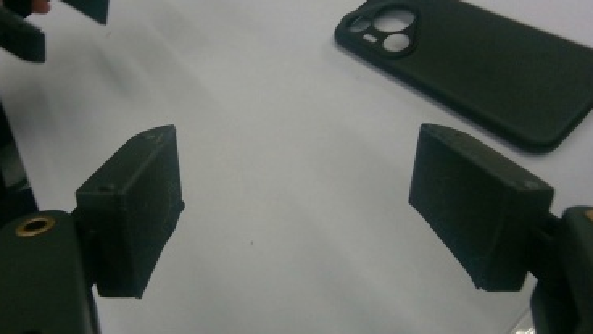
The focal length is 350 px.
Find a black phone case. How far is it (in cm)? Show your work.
Pixel: (519, 79)
Edge pixels: (343, 19), (589, 110)
Size in the image = sqrt((589 - 343)^2 + (110 - 19)^2) = 262 px
Actual size ≈ 16.2 cm
Depth = focal length * actual size / size in the image = 350 * 16.2 / 262 = 21.6 cm
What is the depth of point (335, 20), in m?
0.287
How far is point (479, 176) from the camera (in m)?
0.079
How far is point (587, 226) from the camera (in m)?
0.064
